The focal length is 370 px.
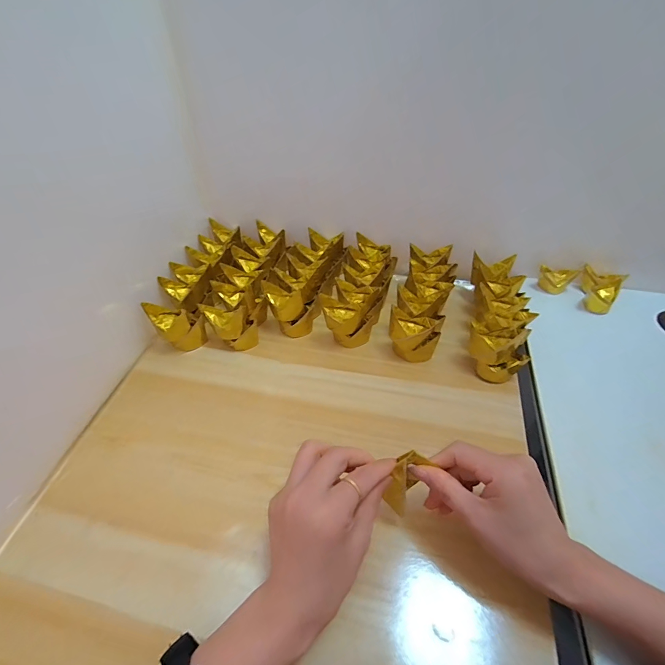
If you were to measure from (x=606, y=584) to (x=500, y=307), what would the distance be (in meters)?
0.298

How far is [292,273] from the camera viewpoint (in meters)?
0.502

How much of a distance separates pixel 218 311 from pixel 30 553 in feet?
0.926

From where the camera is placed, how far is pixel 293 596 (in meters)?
0.235

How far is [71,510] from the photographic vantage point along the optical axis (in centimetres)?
33.4

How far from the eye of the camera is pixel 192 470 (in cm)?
35.6

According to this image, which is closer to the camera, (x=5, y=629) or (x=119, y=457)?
(x=5, y=629)

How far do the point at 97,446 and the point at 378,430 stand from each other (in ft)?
0.955

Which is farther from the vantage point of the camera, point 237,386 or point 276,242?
point 276,242

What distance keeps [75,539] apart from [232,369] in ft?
0.684

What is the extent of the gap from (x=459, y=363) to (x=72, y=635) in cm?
42.9

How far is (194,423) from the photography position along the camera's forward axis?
0.392m

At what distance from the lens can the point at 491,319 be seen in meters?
0.417

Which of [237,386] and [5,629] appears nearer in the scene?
[5,629]

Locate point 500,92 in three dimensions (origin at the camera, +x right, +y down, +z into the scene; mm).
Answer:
(276, -394, 601)

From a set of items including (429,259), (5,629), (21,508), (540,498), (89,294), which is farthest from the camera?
(429,259)

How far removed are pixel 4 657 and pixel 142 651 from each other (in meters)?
0.099

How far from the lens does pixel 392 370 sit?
44.3cm

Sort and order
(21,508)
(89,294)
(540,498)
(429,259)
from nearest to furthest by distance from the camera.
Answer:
1. (540,498)
2. (21,508)
3. (89,294)
4. (429,259)

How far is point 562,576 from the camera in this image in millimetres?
237

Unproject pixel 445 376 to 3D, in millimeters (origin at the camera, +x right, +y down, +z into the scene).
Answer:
(133, 52, 431)

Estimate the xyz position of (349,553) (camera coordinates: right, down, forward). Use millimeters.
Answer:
(11, 145, 240)

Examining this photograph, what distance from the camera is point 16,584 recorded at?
294 mm
